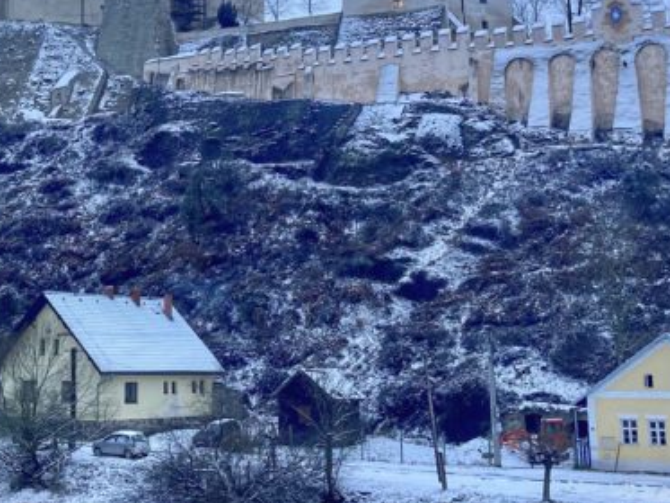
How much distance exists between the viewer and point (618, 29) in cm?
5563

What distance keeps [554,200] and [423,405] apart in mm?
13587

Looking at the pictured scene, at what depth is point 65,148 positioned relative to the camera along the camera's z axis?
63273 millimetres

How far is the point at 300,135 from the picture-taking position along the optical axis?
192ft

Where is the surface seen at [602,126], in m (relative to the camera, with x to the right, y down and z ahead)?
(12.29, -5.83, 55.05)

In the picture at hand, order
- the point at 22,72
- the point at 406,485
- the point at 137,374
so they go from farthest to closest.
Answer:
the point at 22,72, the point at 137,374, the point at 406,485

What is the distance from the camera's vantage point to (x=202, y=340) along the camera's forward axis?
45.5m

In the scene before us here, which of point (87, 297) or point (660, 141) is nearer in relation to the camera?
point (87, 297)

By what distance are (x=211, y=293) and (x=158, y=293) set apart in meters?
2.42

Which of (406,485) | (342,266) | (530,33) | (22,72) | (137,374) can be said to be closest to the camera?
(406,485)

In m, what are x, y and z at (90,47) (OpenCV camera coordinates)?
(-15.56, -13.01, 72.39)

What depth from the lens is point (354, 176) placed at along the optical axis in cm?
5479

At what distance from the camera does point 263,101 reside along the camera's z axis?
61580mm

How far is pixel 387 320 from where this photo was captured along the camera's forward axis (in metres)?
45.8

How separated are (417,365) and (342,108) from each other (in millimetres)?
20216

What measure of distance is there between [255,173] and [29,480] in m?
24.7

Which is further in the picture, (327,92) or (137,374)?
(327,92)

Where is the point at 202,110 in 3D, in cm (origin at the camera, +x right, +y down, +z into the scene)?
(-719, -765, 6239)

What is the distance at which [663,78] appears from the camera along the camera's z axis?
5428 centimetres

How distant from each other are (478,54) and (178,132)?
1599 centimetres

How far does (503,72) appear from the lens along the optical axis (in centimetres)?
5826

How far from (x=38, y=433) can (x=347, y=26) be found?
122 feet
